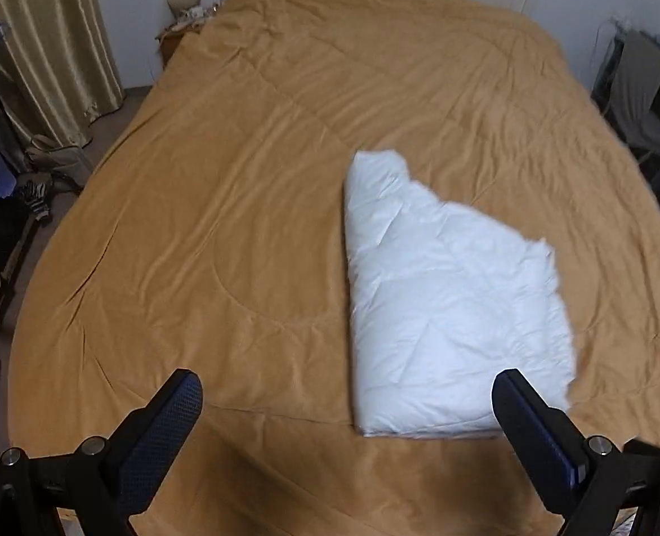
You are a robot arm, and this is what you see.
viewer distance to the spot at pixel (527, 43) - 1085 mm
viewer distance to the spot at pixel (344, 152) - 670 mm
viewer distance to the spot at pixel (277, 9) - 1061 mm
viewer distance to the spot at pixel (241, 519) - 327 mm
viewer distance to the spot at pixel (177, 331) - 458 mm
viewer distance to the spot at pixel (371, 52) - 934 mm
